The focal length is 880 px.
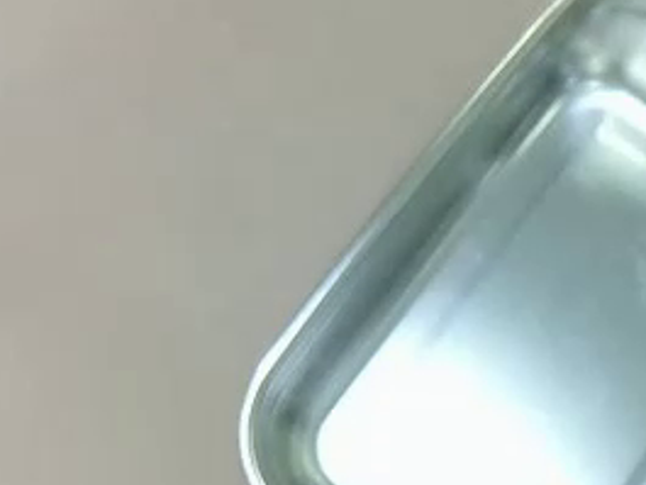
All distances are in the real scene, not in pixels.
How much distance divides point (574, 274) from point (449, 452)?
0.07 m

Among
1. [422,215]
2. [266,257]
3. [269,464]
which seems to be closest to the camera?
[269,464]

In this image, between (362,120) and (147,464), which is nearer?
(147,464)

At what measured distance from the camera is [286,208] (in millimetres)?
278

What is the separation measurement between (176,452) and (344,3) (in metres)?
0.16

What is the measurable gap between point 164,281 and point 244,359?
0.04 metres

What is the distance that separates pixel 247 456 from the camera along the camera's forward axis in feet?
0.67

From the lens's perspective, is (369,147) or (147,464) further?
(369,147)

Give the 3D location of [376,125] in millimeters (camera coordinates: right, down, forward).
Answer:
(17, -38, 284)

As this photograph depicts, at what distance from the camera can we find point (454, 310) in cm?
26.4

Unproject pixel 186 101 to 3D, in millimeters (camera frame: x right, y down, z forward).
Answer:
(-46, -47, 290)

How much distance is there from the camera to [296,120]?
0.29 metres

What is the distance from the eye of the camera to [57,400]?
0.868 feet

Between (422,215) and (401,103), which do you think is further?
(401,103)

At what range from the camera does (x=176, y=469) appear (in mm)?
257

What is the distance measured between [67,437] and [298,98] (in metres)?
0.13

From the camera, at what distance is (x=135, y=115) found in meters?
0.29

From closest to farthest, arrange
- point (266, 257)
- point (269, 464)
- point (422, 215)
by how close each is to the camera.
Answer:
1. point (269, 464)
2. point (422, 215)
3. point (266, 257)

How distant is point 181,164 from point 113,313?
52 mm

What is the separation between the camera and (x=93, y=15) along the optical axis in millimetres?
302

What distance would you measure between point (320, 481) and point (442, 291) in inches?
2.67

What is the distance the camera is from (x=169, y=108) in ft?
0.95

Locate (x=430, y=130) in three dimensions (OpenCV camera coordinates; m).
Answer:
(0.034, -0.036, 0.283)
